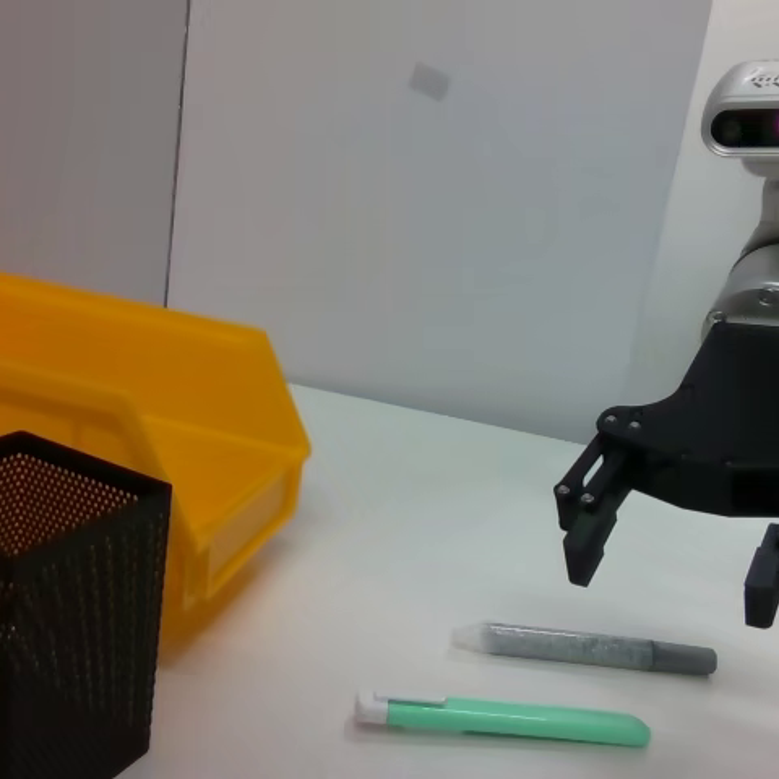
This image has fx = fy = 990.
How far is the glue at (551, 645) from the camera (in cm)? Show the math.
True span ≈ 12.9 cm
Edges: (453, 635), (716, 662)
Span in pixels = sqrt((716 - 453)^2 + (662 - 635)^2) = 264 px
Depth = focal length * true span / span in pixels = 990 * 12.9 / 264 = 48.4 cm
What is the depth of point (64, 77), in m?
0.635
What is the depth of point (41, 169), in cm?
63.1
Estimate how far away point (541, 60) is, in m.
0.766
